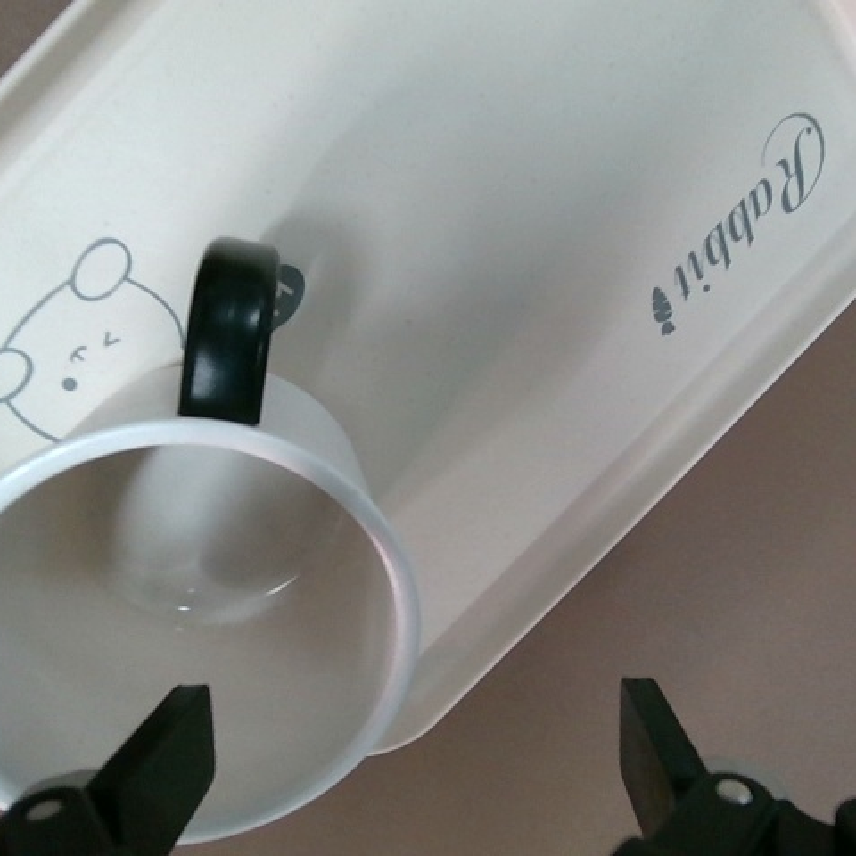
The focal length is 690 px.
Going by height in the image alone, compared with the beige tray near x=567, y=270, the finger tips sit lower.
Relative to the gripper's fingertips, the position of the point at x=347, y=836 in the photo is lower.
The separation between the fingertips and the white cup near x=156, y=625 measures 0.096 m.
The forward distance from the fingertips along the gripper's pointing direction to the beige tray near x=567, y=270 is 0.072 m.
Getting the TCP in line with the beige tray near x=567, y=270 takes 0.044 m right and 0.110 m up.
